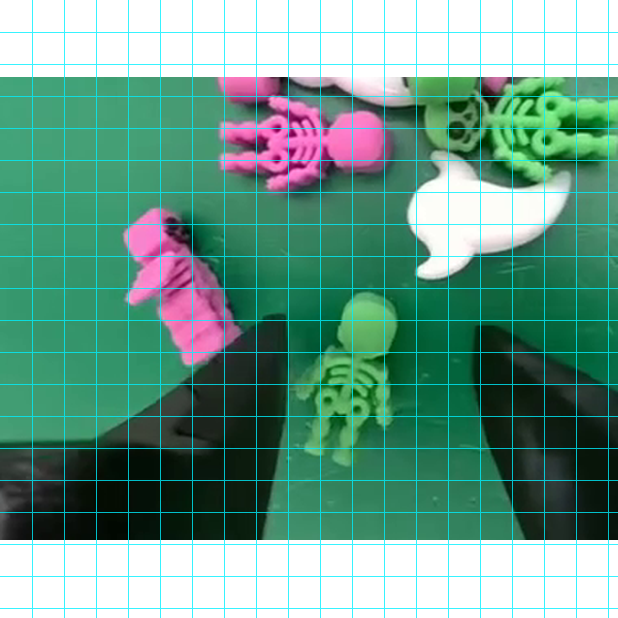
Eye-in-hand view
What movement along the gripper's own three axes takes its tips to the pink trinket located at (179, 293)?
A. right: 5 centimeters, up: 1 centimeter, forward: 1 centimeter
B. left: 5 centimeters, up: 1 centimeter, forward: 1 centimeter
B
